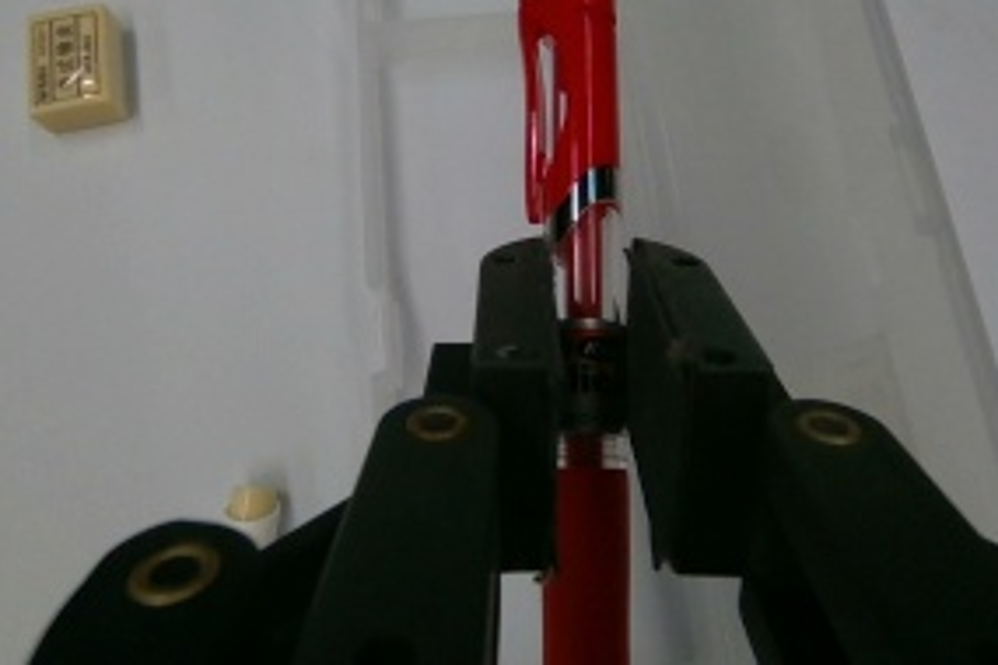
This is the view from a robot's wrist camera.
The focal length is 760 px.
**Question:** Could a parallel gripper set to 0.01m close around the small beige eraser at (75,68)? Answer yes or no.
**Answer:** No

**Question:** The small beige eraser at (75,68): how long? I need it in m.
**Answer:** Around 0.036m

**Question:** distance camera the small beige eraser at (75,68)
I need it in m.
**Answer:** Around 0.209m

